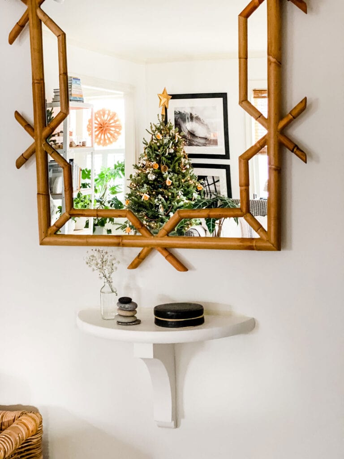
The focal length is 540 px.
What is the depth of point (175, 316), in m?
1.470
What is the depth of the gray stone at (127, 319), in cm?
152.7
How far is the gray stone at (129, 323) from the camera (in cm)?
152.6
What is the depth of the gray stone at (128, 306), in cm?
152.9
